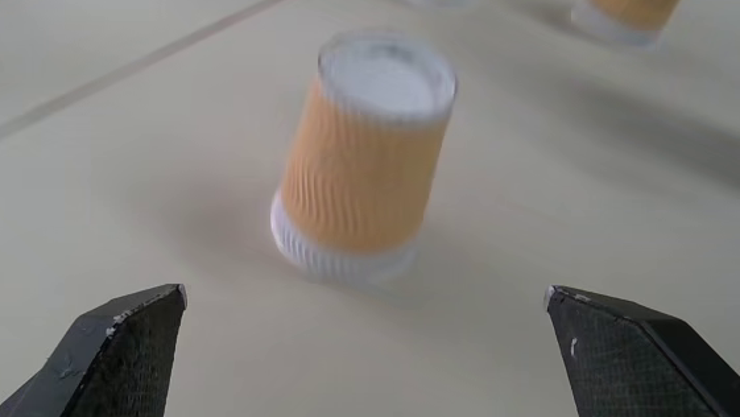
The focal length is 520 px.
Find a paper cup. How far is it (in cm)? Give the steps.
Location: (359, 159)
Edge pixels: (330, 277), (395, 33)
Apparent size = sqrt((395 - 330)**2 + (277 - 33)**2) = 253 px
Physical size ~ 10.5 cm
Depth = focal length * physical size / apparent size = 520 * 10.5 / 253 = 21.6 cm
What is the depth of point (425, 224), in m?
0.265
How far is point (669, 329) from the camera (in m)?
0.072
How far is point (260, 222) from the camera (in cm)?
25.3
